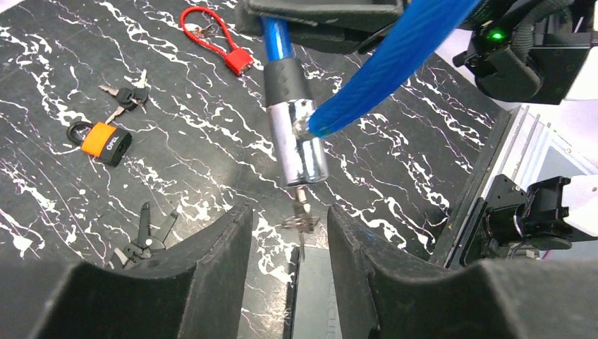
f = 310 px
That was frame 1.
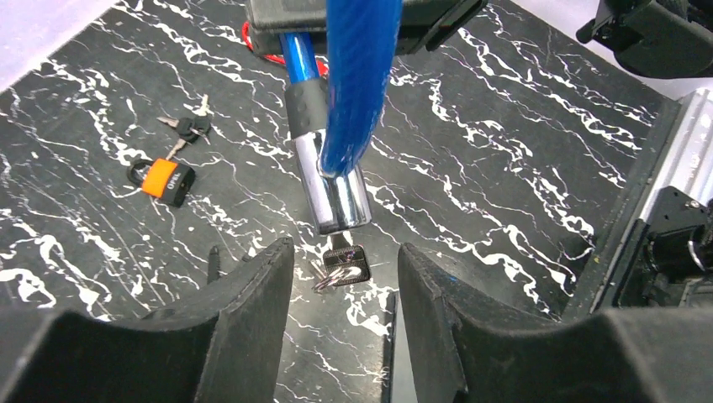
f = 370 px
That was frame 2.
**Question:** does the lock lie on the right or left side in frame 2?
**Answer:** left

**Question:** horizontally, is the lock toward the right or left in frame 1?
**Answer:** left

